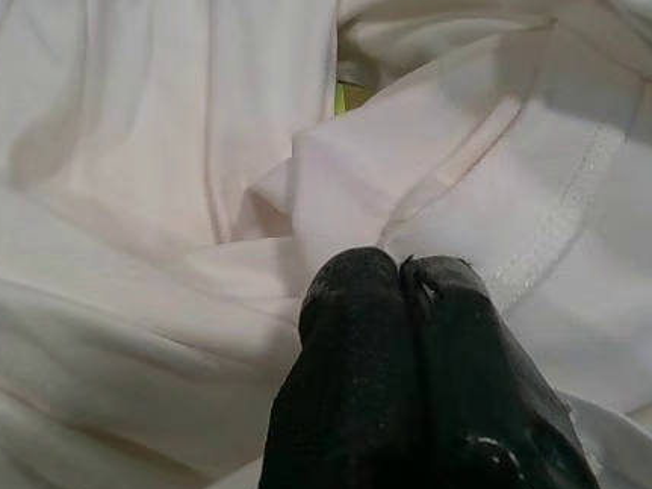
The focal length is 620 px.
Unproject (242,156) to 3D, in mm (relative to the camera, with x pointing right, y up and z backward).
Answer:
(-24, 25, -178)

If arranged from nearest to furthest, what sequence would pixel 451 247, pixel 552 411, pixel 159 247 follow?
pixel 552 411
pixel 451 247
pixel 159 247

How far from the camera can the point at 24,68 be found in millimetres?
185

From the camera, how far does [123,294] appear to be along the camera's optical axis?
0.432 feet

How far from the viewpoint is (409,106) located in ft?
0.49

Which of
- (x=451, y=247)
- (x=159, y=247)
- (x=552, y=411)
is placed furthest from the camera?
(x=159, y=247)

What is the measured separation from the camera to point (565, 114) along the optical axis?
0.422 feet

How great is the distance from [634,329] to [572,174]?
1.28 inches

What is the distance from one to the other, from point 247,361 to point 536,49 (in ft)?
0.32

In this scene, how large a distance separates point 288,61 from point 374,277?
13.3 centimetres

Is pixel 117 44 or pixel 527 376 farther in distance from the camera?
pixel 117 44

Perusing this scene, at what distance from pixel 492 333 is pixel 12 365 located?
11.6cm

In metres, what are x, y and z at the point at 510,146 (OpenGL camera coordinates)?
(0.038, 0.020, -0.127)

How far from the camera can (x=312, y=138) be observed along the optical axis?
0.15 meters

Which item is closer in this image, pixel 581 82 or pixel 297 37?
pixel 581 82

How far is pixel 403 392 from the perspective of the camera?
0.06 metres

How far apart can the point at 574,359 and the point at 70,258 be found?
0.11 meters

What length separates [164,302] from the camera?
0.13 metres

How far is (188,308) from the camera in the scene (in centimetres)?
12.6

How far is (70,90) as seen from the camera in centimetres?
18.7

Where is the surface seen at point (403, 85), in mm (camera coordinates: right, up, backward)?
(20, 41, -157)

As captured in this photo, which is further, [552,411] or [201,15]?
[201,15]

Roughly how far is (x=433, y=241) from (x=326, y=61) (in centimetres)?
10.6
